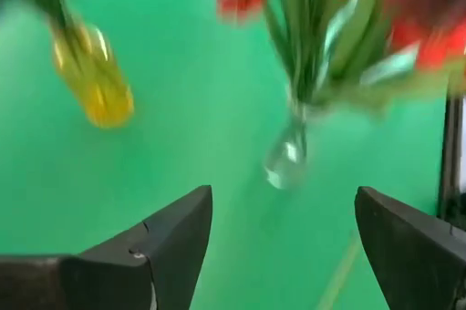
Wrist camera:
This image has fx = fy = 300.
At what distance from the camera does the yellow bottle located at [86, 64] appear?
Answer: Looks like 0.318 meters.
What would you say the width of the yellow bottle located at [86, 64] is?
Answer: Somewhere near 0.060 meters.
